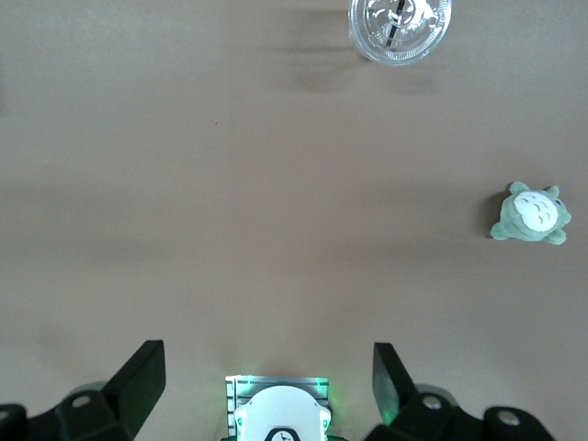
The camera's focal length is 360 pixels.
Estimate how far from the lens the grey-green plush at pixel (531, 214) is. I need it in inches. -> approximately 20.1 inches
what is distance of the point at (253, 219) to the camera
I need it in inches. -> approximately 22.3 inches
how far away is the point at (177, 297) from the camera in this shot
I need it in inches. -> approximately 24.2 inches
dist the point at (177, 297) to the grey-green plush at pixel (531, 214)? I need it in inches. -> approximately 22.6 inches
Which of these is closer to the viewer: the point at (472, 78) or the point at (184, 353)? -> the point at (472, 78)
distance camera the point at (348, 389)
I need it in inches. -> approximately 27.2 inches
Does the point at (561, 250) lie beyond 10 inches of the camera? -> yes
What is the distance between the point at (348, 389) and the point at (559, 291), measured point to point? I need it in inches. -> approximately 16.6 inches
